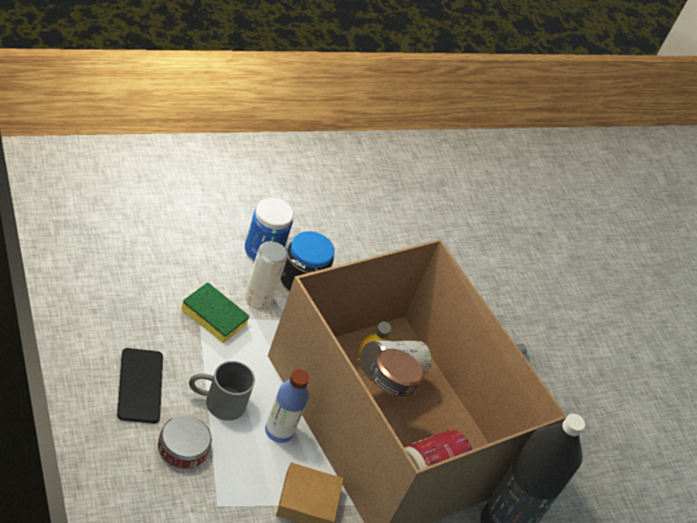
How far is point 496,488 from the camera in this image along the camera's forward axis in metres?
2.082

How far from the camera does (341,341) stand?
225.2 centimetres

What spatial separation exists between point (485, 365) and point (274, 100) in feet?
2.445

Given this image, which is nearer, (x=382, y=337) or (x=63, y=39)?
(x=382, y=337)

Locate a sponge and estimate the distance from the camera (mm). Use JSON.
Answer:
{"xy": [215, 312], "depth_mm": 2190}

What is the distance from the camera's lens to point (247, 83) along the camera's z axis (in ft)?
8.060

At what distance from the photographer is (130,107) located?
7.924ft

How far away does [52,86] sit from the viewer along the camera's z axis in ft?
7.602

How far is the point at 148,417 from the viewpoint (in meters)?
2.033

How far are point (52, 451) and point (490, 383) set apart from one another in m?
0.843

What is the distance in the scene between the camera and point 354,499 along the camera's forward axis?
6.653ft

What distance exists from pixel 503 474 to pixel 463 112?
959 mm

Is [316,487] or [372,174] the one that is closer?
[316,487]

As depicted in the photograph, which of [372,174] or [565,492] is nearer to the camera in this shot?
[565,492]

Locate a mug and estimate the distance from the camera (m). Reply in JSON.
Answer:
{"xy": [226, 390], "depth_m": 2.113}

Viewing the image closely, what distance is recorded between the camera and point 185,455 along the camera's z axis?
77.60 inches

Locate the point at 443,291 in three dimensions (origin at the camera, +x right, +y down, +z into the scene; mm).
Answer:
(170, 54, 2203)

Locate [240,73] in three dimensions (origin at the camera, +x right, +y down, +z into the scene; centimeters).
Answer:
(-21.5, -37.2, 243.1)

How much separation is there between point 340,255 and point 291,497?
58.4cm
